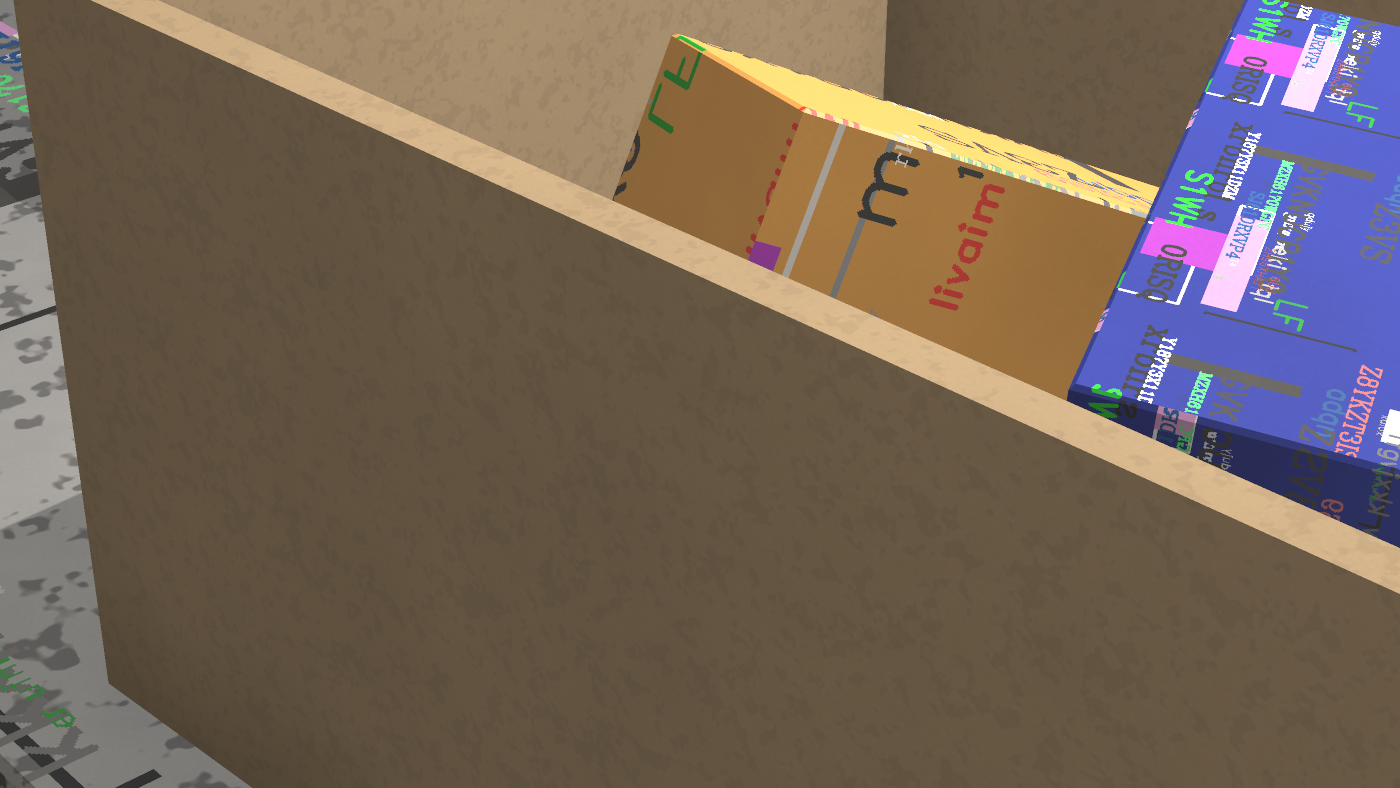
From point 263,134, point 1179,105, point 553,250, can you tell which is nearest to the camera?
point 553,250

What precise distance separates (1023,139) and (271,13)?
0.217 m

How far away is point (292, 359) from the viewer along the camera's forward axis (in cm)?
46.9

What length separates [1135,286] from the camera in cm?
39.4

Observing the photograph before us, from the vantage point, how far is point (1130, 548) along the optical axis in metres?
0.337

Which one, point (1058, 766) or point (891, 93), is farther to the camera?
point (891, 93)

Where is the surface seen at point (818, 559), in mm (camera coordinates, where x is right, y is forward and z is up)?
(18, 383, -25)

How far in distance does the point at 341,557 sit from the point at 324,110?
93 mm

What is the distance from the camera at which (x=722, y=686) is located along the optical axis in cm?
41.2

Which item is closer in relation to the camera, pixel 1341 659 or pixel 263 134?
pixel 1341 659

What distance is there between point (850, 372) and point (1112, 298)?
0.052 meters

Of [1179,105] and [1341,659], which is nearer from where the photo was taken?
[1341,659]

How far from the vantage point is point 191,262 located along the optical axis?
0.482 metres

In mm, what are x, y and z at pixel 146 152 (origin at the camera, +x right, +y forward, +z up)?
(-103, 479, 45)

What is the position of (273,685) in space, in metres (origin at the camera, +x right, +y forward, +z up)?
(-0.086, 0.520, -0.059)

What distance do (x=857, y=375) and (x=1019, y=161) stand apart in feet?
0.546

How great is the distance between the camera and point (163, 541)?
1.743ft

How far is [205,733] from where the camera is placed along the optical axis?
550mm

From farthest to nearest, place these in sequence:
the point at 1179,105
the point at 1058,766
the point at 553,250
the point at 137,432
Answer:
the point at 1179,105 > the point at 137,432 > the point at 553,250 > the point at 1058,766

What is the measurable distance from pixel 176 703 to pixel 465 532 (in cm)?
13.5

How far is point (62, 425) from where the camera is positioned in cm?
67.2

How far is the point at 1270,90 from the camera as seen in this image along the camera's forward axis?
1.435ft

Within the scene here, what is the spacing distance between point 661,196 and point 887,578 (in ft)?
0.499
